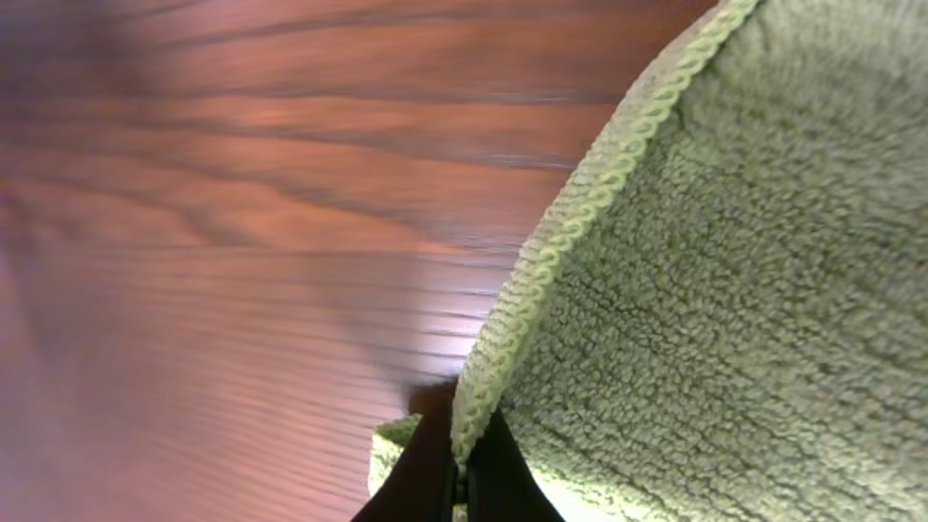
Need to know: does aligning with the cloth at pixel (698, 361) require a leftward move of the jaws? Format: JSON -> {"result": false}
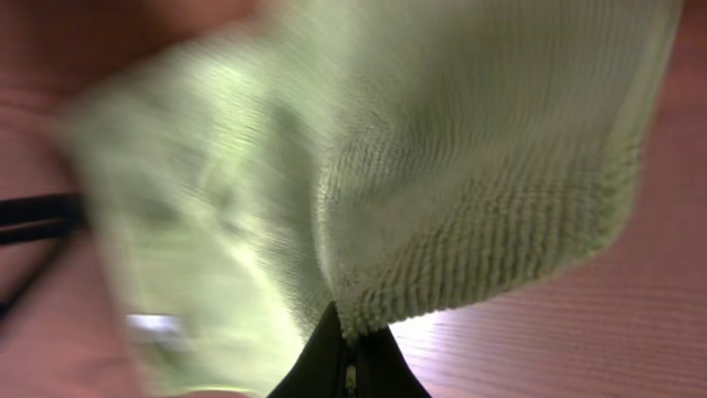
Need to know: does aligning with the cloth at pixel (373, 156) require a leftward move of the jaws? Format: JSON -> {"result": false}
